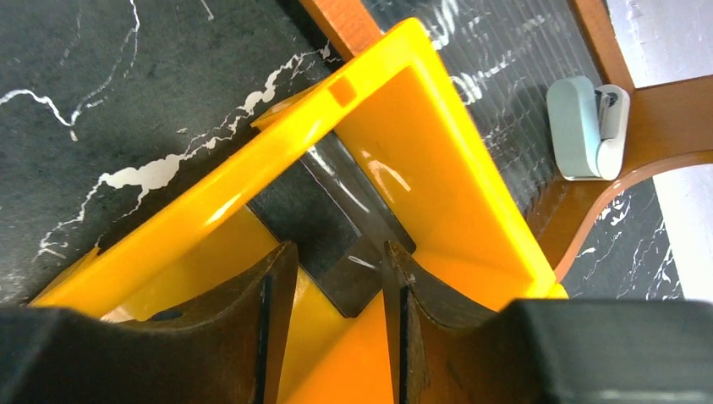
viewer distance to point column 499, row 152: 23.9 cm
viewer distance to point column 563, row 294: 15.1 cm
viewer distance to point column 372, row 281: 19.4 cm
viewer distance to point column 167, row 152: 14.9 cm
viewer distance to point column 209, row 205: 8.3 cm
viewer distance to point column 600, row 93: 23.6 cm
